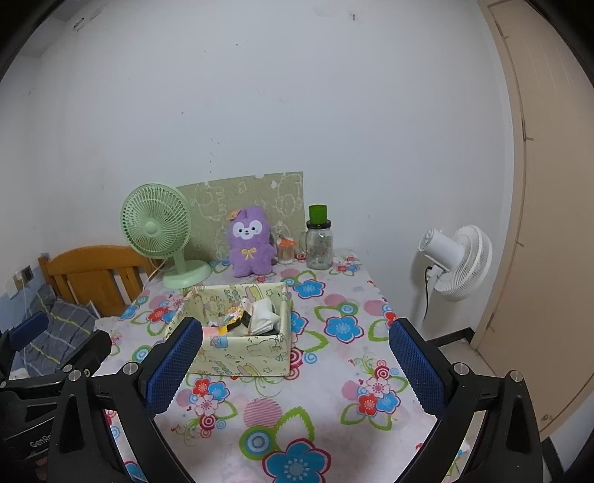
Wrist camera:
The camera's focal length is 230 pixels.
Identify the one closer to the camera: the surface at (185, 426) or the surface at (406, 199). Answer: The surface at (185, 426).
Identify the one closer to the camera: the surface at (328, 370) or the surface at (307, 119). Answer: The surface at (328, 370).
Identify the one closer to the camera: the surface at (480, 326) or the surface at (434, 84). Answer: The surface at (434, 84).
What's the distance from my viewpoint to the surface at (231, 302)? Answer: 45.2 cm.
